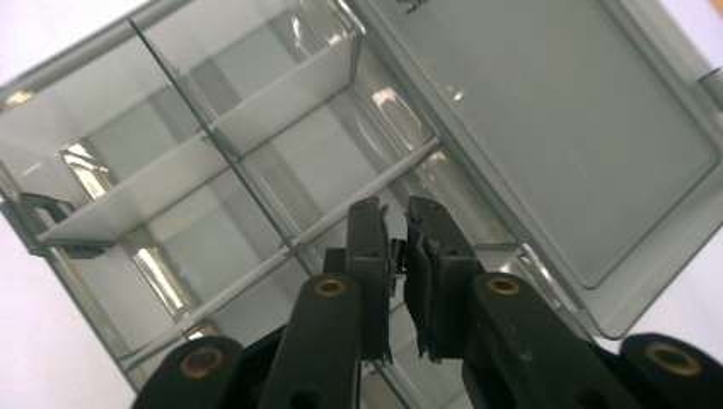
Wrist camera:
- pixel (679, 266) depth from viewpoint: 14.9 cm
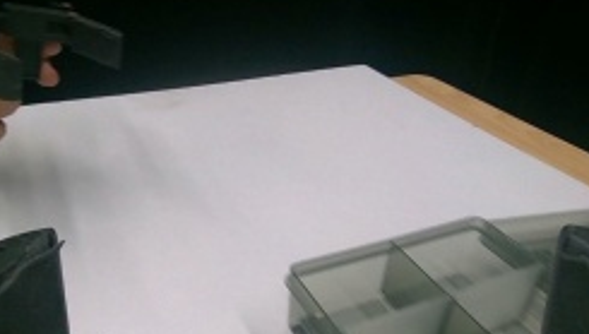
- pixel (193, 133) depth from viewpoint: 48.3 cm
